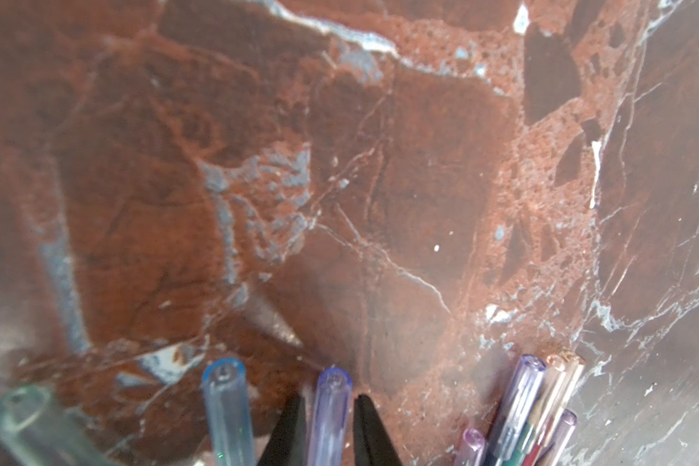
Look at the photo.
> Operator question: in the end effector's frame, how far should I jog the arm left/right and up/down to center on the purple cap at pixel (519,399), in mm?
right 84, then down 40
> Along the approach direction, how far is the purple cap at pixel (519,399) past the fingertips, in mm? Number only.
34
